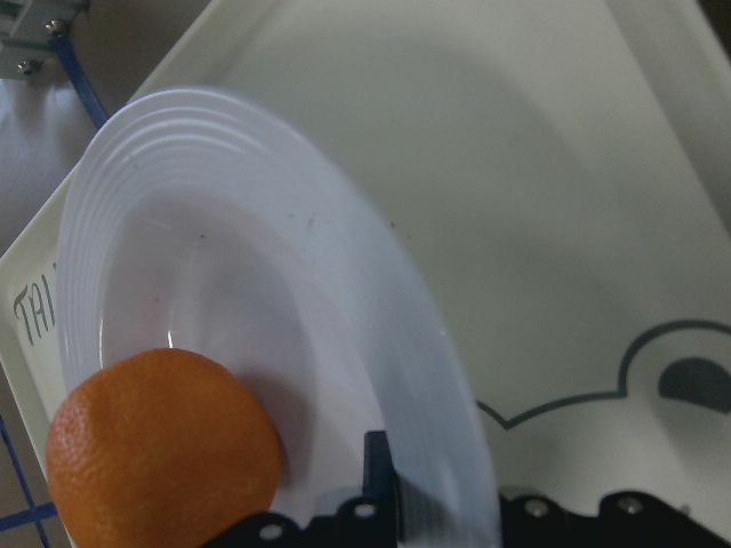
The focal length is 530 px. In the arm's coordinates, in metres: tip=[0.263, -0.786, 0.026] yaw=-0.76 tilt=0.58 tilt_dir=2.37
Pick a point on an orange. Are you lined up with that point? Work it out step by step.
Orange: pixel (163, 456)
Spot straight below the gripper: (437, 440)
Gap right in the picture ≈ -0.052 m
Gap up in the picture ≈ 0.010 m (measured parallel to the ground, though from here the point appears below the landing spot)
Picture right, in the arm's axes = (cos(yaw), sin(yaw)) = (cos(-0.76), sin(-0.76)) = (0.725, -0.689)
Picture up, in the arm's axes = (-sin(yaw), cos(yaw)) = (0.689, 0.725)
Move = gap right * picture right + gap up * picture up = -0.052 * (0.725, -0.689) + 0.010 * (0.689, 0.725) = (-0.031, 0.043) m
Goal = tip + move = (0.263, -0.786) + (-0.031, 0.043) = (0.232, -0.743) m
Length of the move = sqrt((-0.031)^2 + 0.043^2) = 0.053 m
Lined up (within 0.02 m)? 0.053 >= 0.02, so no
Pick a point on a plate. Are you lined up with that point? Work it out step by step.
Plate: pixel (214, 239)
Spot straight below the gripper: (437, 440)
Gap right in the picture ≈ -0.059 m
Gap up in the picture ≈ 0.069 m
Picture right, in the arm's axes = (cos(yaw), sin(yaw)) = (cos(-0.76), sin(-0.76)) = (0.725, -0.689)
Picture up, in the arm's axes = (-sin(yaw), cos(yaw)) = (0.689, 0.725)
Move = gap right * picture right + gap up * picture up = -0.059 * (0.725, -0.689) + 0.069 * (0.689, 0.725) = (0.005, 0.091) m
Goal = tip + move = (0.263, -0.786) + (0.005, 0.091) = (0.268, -0.695) m
Length of the move = sqrt(0.005^2 + 0.091^2) = 0.091 m
Lined up (within 0.02 m)? 0.091 >= 0.02, so no
